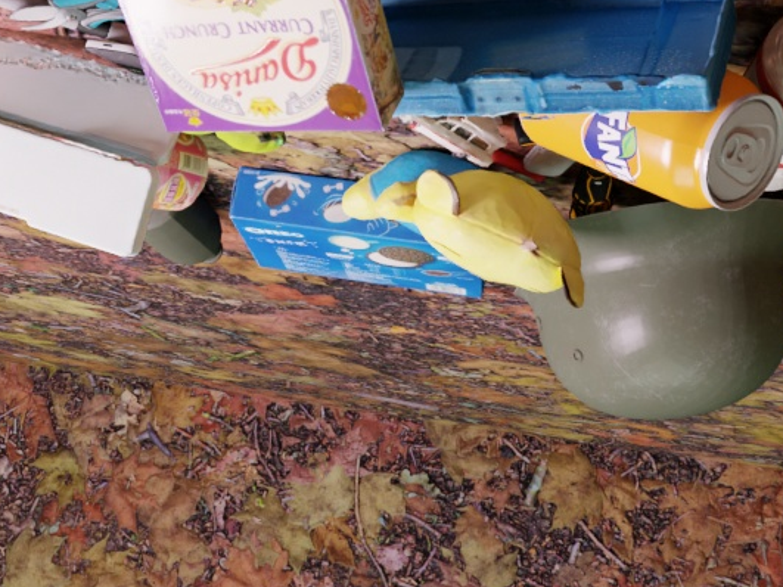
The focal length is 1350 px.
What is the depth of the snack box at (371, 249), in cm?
131.6
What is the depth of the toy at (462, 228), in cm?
105.4
